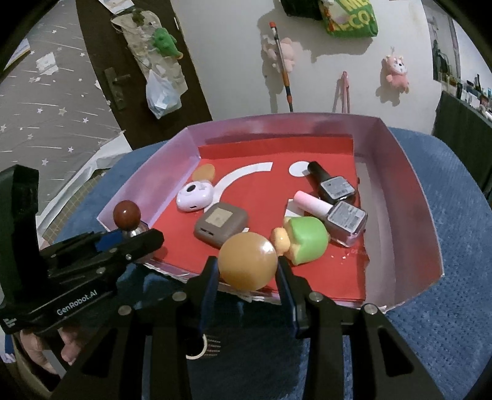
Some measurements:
Which is the smaller object in reality, the red ball at (127, 214) or the tan ball at (246, 256)?
=> The red ball.
From the tan ball at (246, 256) to the brown case at (224, 220): what is the 3D move in camera-relative left/right, up/down and forward/back? Answer in inches.
=> 0.9 inches to the left, 0.7 inches up, 3.1 inches forward.
Tell me whether the brown case at (224, 220) has to head closer to the camera or farther from the camera to reach the lilac box at (400, 238).
=> Closer.
Pick the red ball at (127, 214) as your reference: is the brown case at (224, 220) to the left or to the right in the frame?
=> Right.
From the camera's view, does the tan ball at (246, 256) sit to the right or to the left of the lilac box at (400, 238)?
=> Left.
